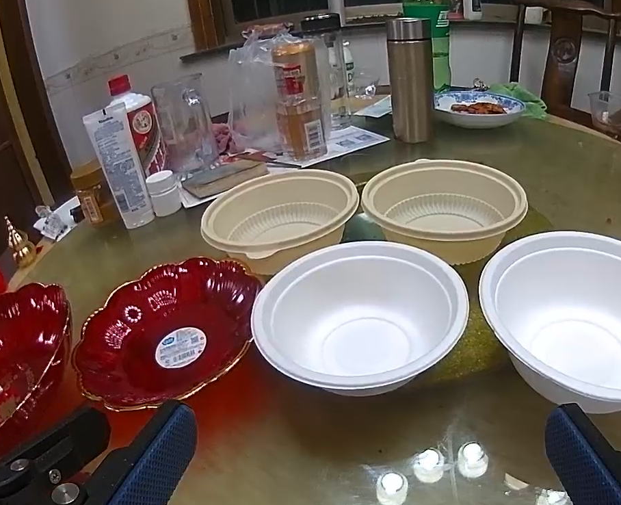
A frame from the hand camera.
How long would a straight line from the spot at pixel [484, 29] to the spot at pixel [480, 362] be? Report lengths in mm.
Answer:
1635 mm
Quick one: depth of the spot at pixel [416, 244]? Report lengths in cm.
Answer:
31.9 cm
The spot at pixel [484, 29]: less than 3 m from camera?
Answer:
yes
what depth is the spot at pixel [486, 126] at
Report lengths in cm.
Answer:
63.2 cm
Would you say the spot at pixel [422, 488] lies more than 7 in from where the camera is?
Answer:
yes
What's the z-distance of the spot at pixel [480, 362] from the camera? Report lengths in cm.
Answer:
26.6 cm
